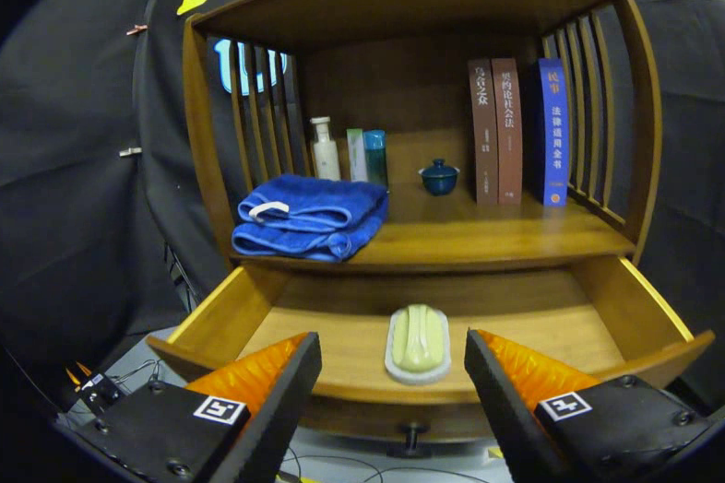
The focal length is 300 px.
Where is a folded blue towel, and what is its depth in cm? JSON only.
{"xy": [311, 216], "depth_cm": 36.5}
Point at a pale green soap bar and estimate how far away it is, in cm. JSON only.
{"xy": [418, 337], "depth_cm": 31.1}
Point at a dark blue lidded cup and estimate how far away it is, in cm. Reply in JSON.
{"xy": [439, 177], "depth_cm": 51.4}
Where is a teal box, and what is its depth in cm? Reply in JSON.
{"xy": [374, 156], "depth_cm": 53.0}
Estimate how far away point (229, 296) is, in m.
0.33
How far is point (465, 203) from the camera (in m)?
0.49
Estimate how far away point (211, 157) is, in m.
0.33
